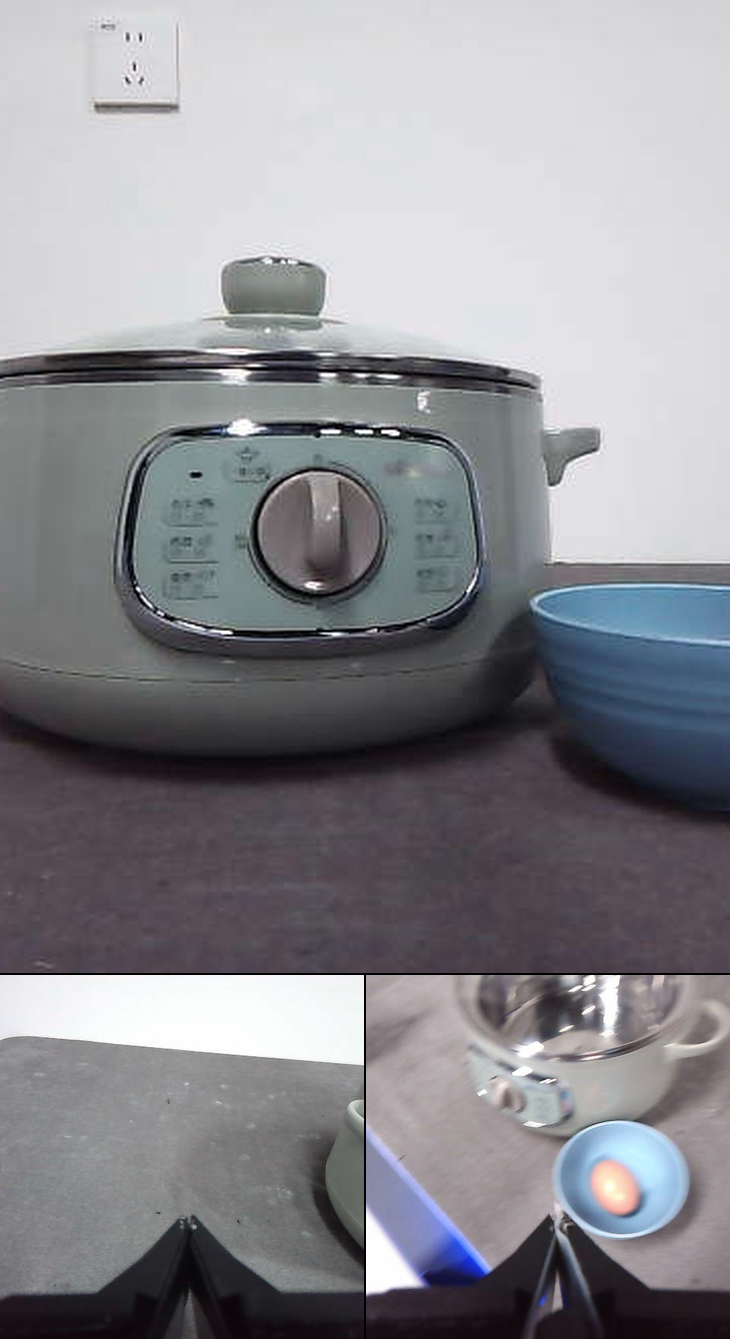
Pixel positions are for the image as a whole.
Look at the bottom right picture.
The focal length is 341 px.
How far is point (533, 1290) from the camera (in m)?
0.08
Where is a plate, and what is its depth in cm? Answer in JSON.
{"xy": [655, 1164], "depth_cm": 35.7}
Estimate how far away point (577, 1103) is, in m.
0.33
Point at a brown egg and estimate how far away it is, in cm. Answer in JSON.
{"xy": [615, 1188], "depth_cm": 33.5}
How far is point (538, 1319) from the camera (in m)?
0.08
